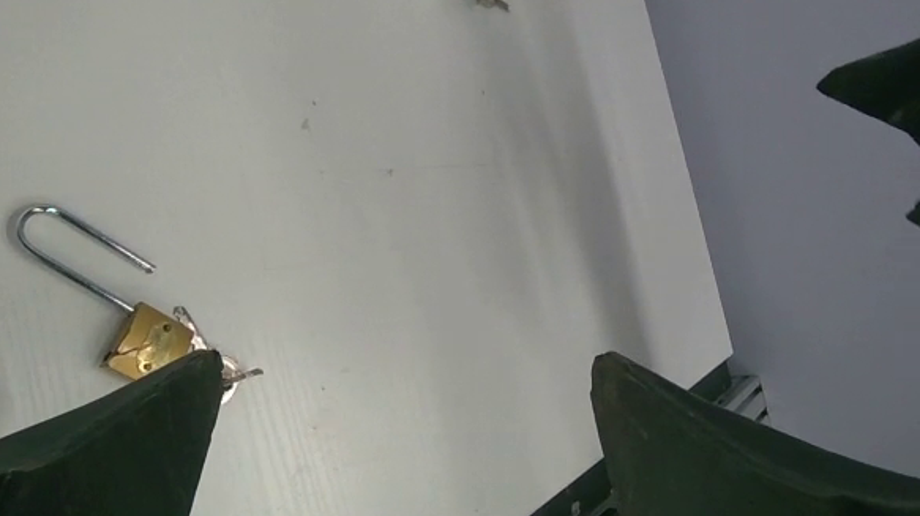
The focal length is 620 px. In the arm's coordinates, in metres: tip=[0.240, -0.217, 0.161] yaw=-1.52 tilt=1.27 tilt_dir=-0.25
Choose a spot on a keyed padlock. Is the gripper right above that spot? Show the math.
Keyed padlock: at (153, 340)
Going straight down, the gripper lands at: (156, 405)
Offset right in the image ≈ -0.009 m
Offset up in the image ≈ 0.024 m
Image right, in the arm's axes = (cos(yaw), sin(yaw)) = (cos(-1.52), sin(-1.52)) = (0.051, -0.999)
Image up, in the arm's axes = (-sin(yaw), cos(yaw)) = (0.999, 0.051)
Move = offset right * image right + offset up * image up = -0.009 * (0.051, -0.999) + 0.024 * (0.999, 0.051) = (0.024, 0.010) m
Goal = tip + move = (0.240, -0.217) + (0.024, 0.010) = (0.264, -0.207) m
Length of the move = sqrt(0.024^2 + 0.010^2) = 0.026 m
Lined up (within 0.02 m)? 0.026 >= 0.02, so no
